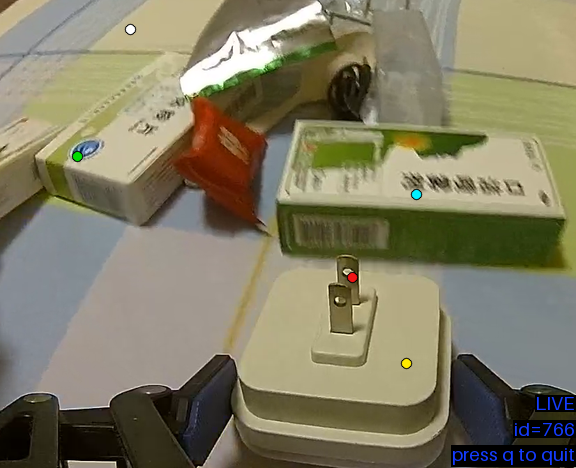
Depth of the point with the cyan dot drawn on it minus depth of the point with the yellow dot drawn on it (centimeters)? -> 8 cm.
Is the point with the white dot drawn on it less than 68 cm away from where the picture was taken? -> Yes.
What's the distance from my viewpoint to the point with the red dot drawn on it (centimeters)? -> 13 cm.
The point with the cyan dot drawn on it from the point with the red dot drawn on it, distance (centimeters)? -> 8 cm.
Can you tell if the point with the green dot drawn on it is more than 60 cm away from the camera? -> No.
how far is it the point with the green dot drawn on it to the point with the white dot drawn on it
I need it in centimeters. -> 22 cm.
